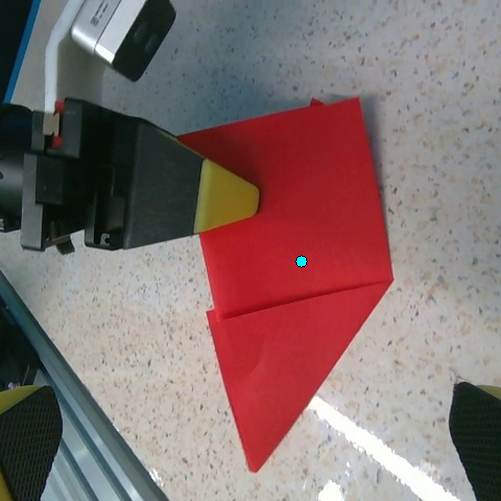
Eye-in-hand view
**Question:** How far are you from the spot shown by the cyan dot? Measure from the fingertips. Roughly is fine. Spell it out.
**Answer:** Five inches

